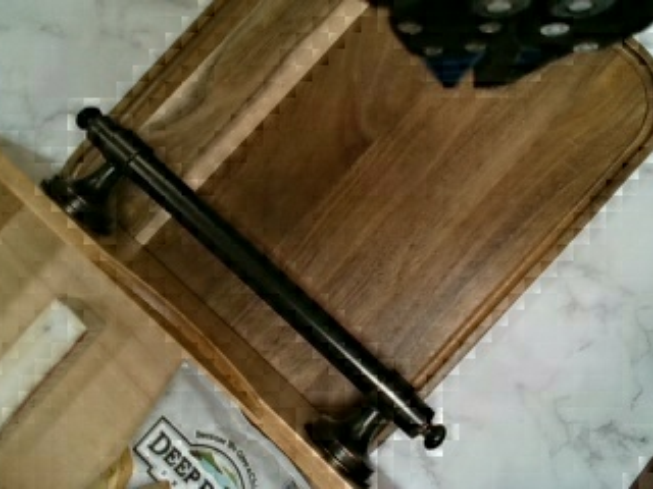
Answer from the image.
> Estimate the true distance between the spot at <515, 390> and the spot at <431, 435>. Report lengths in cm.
10.7 cm
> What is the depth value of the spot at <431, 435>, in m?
0.369 m
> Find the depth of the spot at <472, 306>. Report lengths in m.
0.433 m
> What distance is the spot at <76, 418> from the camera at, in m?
0.446 m
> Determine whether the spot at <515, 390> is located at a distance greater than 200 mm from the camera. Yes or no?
yes
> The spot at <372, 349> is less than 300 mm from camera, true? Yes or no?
no
